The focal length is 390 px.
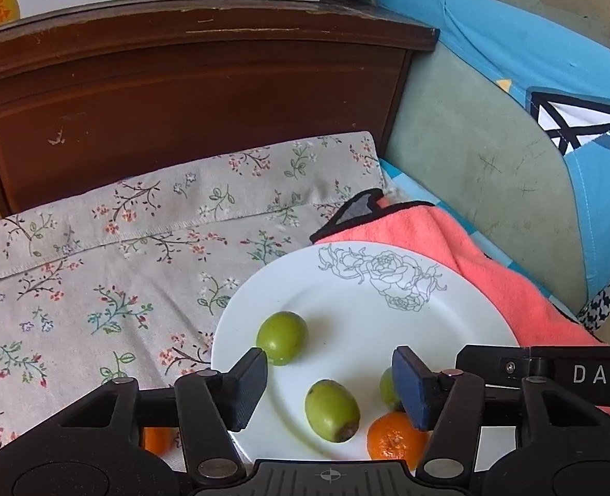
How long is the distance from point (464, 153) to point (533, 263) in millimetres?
142

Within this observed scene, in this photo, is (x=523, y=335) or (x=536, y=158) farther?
(x=536, y=158)

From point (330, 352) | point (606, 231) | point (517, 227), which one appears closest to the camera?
point (330, 352)

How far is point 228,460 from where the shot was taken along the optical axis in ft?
0.207

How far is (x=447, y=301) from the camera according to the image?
269 millimetres

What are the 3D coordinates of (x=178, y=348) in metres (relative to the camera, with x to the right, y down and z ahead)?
(-0.080, 0.062, 0.227)

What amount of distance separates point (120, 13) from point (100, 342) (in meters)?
0.235

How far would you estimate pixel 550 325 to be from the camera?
0.254m

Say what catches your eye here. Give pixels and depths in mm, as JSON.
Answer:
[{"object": "white plate", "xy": [461, 314], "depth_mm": 260}, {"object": "oval green fruit", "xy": [333, 411], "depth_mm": 183}]

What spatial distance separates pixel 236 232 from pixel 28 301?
183 mm

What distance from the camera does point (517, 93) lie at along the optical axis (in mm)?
312

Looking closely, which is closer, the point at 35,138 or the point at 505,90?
the point at 35,138

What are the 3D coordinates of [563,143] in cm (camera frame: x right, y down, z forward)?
(23.2, -9.8, 28.4)

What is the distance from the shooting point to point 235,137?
1.179ft

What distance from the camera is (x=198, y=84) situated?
0.303m

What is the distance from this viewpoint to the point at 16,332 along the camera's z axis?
212mm

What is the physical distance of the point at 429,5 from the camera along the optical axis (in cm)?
37.5

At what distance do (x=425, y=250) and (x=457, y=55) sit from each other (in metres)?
0.237
